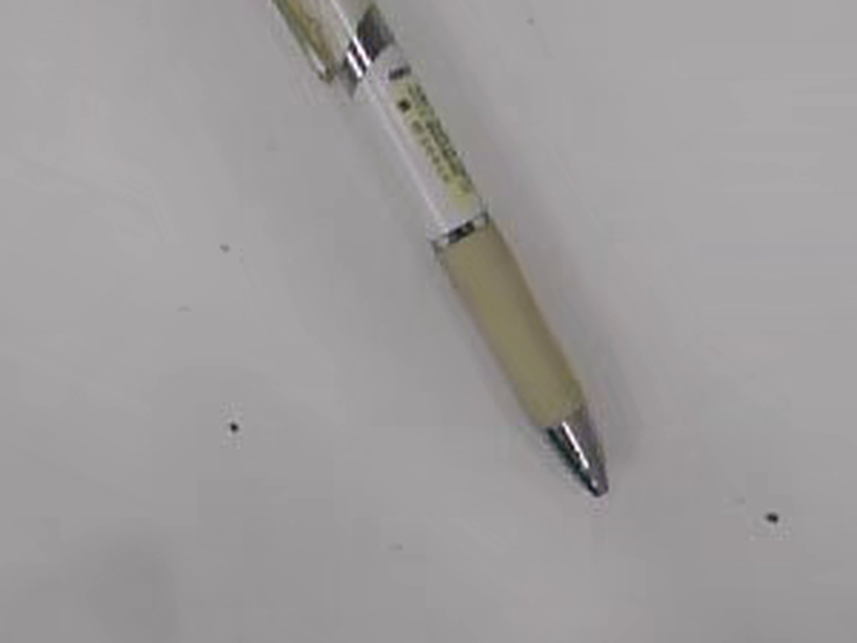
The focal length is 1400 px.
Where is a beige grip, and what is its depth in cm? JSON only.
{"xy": [484, 270], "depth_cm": 24.6}
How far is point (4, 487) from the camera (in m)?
0.26
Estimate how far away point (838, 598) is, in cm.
26.2
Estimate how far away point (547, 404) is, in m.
0.25
